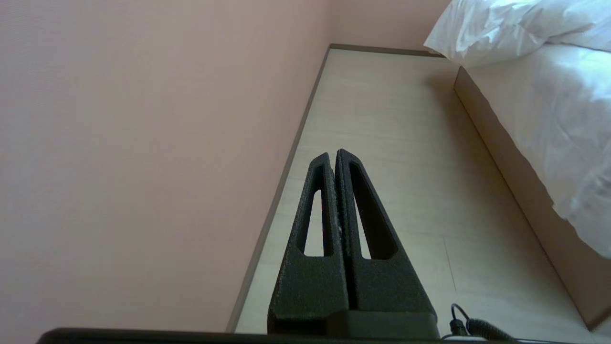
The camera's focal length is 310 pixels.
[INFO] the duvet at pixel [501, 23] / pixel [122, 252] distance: 106 cm
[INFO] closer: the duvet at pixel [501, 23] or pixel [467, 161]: the duvet at pixel [501, 23]
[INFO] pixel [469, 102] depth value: 166 cm
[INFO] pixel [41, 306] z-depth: 24 cm
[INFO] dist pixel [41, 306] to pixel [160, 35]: 29 cm
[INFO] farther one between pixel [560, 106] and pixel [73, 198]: pixel [560, 106]
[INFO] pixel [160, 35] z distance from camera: 35 cm
